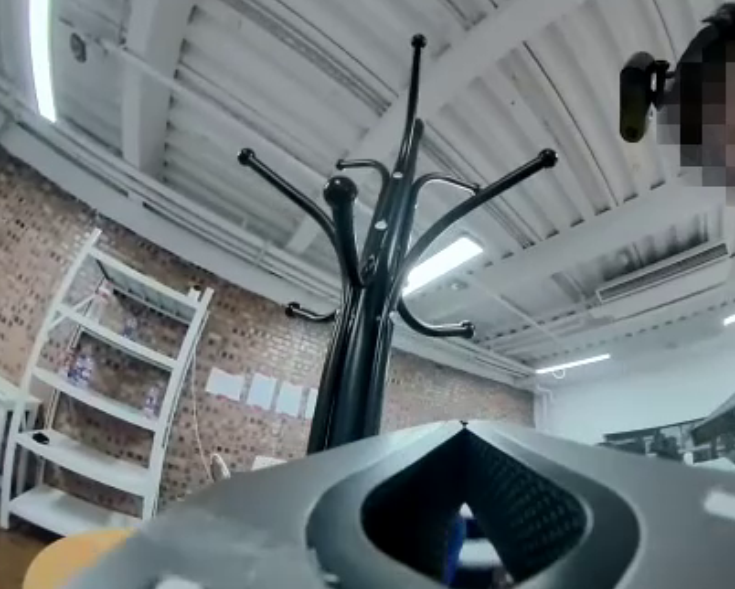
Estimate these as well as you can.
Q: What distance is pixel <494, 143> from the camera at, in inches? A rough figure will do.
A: Its depth is about 60 inches.
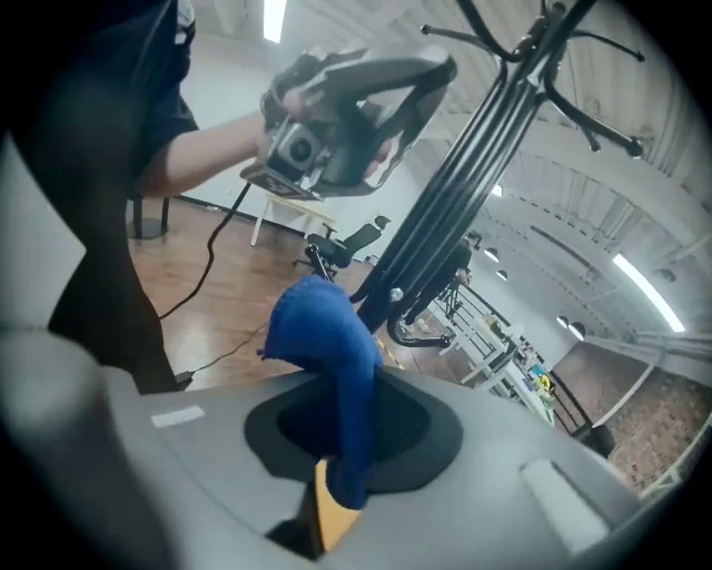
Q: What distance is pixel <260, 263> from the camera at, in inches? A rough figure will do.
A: Its depth is about 78 inches.
